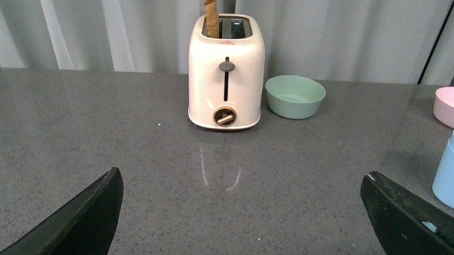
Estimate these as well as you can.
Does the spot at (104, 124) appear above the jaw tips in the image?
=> yes
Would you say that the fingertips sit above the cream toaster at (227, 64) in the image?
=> no
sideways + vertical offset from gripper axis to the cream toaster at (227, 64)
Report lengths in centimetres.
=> right: 1.3 centimetres / down: 8.9 centimetres
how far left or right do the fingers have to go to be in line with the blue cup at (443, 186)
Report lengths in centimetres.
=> right: 30.9 centimetres
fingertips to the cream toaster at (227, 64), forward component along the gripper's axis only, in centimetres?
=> ~35.7 centimetres
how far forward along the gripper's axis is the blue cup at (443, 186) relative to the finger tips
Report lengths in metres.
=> ~0.230 metres
